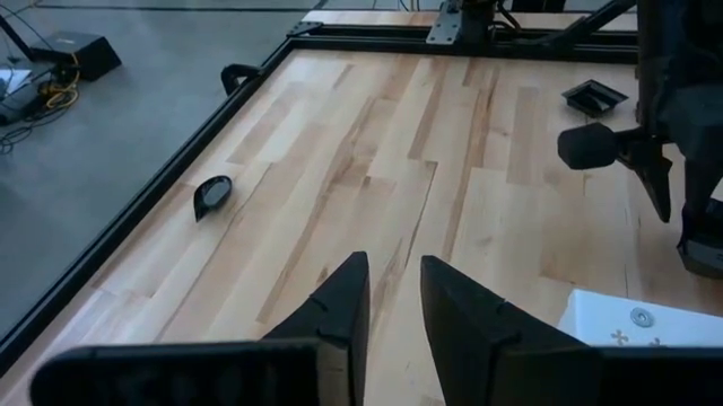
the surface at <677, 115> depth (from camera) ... 28 centimeters
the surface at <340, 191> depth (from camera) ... 48 centimeters
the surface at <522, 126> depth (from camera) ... 51 centimeters
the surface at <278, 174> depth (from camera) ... 51 centimeters
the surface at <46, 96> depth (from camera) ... 257 centimeters
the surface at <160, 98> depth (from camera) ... 244 centimeters
